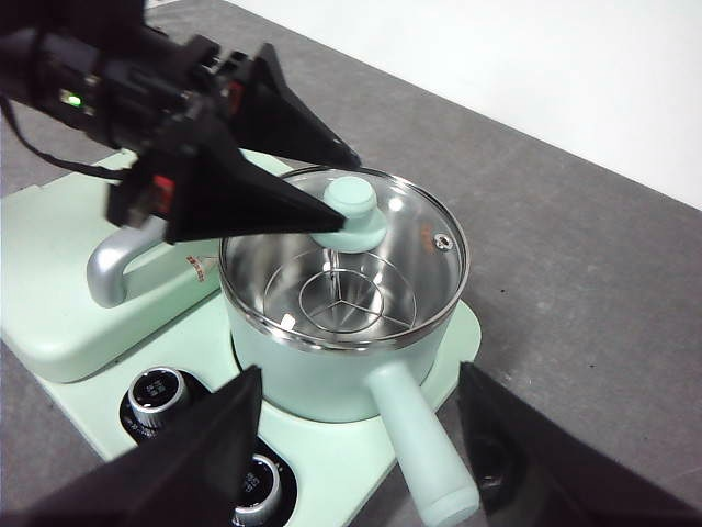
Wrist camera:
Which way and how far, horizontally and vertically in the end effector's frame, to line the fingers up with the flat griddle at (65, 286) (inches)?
left: 7.9 in / down: 2.6 in
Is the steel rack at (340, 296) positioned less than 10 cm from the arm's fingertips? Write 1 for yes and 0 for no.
0
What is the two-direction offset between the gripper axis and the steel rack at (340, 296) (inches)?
left: 0.6 in / down: 3.1 in
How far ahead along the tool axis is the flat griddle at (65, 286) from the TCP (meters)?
0.207 m
